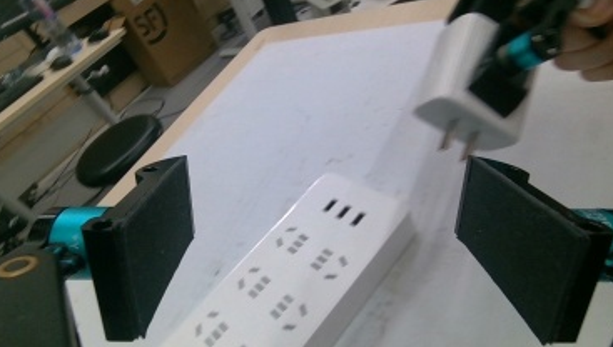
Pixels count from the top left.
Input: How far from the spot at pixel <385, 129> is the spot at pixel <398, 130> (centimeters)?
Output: 1.5
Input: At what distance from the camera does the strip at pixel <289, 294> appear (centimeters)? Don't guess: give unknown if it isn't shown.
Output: 24.5
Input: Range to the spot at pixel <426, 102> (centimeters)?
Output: 17.3
